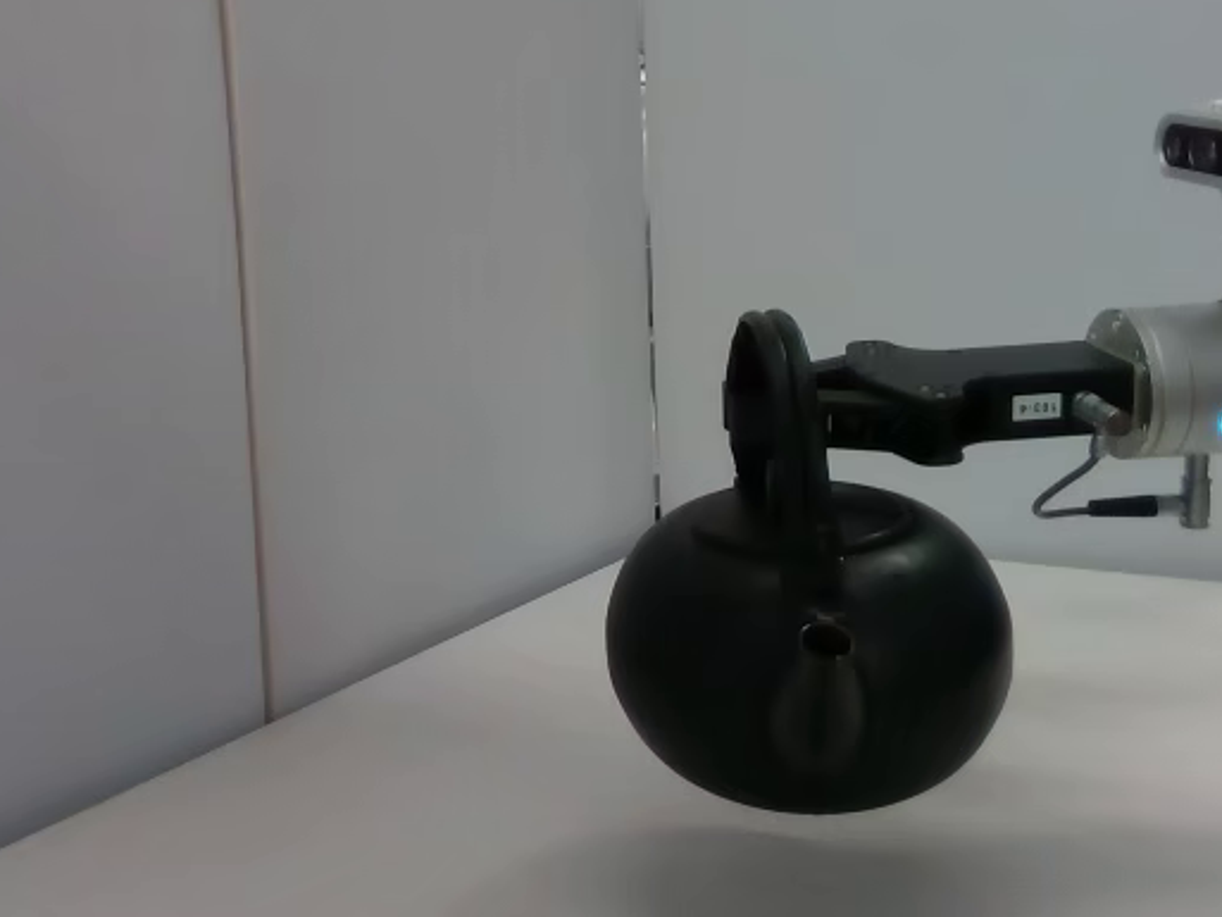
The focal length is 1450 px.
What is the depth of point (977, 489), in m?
0.934
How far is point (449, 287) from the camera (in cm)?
81.4
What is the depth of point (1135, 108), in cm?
85.4
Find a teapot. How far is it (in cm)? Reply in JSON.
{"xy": [806, 629], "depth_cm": 42.4}
